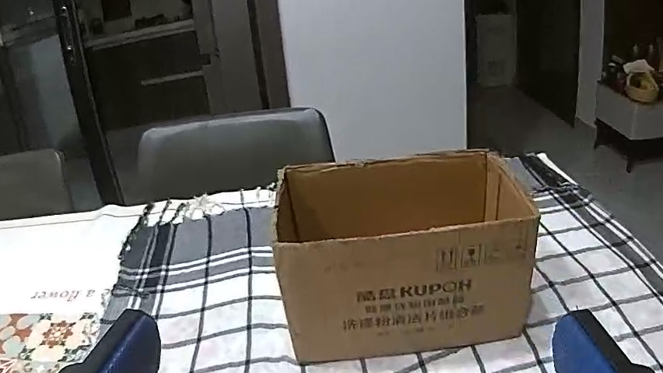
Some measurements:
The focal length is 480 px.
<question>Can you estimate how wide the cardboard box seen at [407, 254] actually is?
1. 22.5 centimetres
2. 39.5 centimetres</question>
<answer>1.</answer>
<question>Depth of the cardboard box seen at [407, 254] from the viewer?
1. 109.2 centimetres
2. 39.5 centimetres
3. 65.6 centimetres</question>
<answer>2.</answer>
